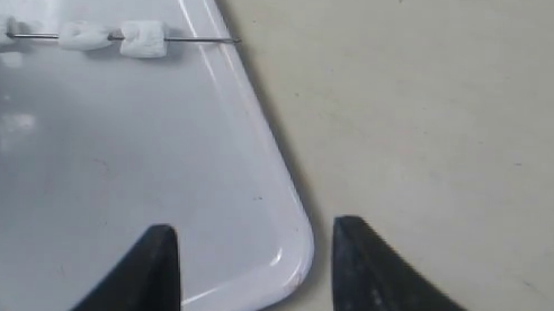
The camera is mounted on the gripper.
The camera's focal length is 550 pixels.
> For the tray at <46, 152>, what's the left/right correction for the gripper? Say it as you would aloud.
twelve centimetres left
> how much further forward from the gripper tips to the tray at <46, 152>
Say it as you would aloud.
twenty centimetres
